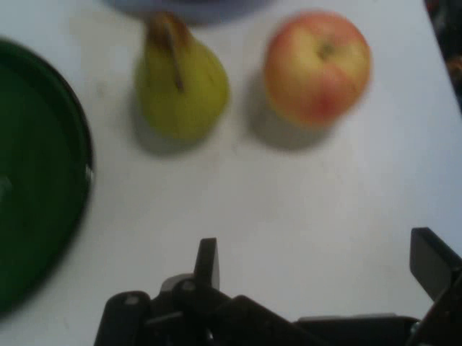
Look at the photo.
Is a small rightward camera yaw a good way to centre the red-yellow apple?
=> yes
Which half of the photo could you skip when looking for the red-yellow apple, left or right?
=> left
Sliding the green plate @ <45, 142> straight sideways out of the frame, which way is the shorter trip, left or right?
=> left
